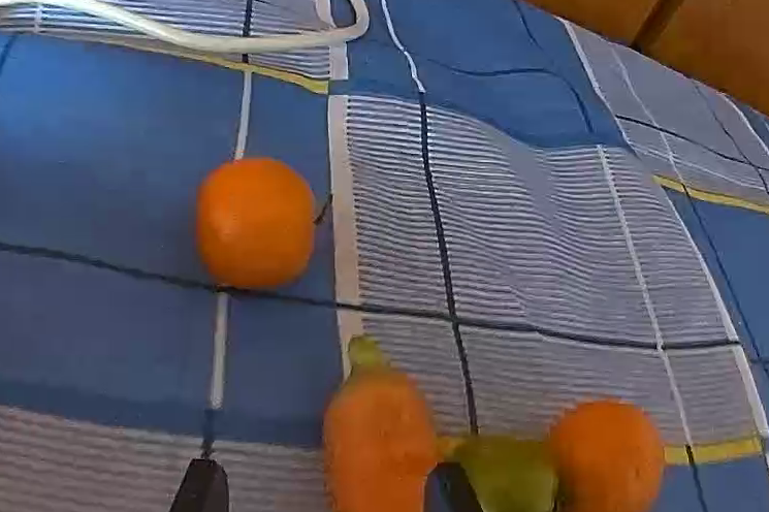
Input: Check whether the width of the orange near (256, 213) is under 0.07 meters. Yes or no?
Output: Yes
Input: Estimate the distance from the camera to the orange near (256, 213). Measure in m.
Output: 0.173 meters
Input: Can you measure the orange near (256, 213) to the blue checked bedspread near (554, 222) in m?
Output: 0.138 meters
